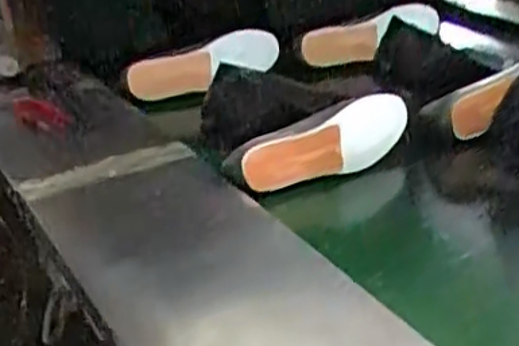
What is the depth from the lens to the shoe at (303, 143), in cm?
102.8
